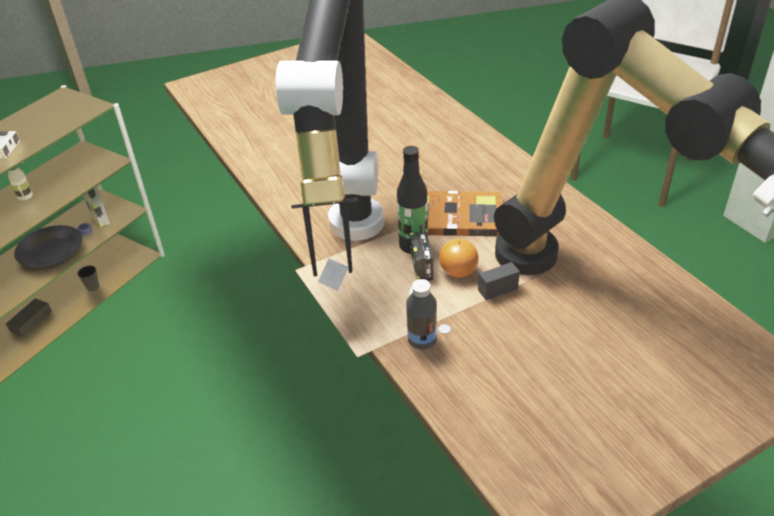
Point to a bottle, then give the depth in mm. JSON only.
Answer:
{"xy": [422, 316], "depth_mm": 1316}

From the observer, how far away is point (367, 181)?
1.519 metres

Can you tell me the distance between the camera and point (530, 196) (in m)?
1.399

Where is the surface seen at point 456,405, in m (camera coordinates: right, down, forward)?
(0.115, 0.244, 1.276)

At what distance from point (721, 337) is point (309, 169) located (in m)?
0.780

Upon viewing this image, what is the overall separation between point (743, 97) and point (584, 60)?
23.0 centimetres

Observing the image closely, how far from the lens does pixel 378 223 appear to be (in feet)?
5.263

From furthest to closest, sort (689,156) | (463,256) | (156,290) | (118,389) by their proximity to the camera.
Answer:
1. (156,290)
2. (118,389)
3. (463,256)
4. (689,156)

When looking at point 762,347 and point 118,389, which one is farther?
point 118,389

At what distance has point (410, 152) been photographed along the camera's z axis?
1430 mm

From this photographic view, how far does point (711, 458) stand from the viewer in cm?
118.0

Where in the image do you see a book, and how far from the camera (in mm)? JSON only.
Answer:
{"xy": [463, 213], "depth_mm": 1628}

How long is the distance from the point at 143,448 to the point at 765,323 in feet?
6.844

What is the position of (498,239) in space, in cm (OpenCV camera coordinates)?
(22.2, -3.6, 153.4)

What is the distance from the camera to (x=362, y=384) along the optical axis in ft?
8.239

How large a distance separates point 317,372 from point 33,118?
1.265 meters

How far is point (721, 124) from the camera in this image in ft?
3.518

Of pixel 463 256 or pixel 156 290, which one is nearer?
pixel 463 256

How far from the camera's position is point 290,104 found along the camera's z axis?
1265 millimetres
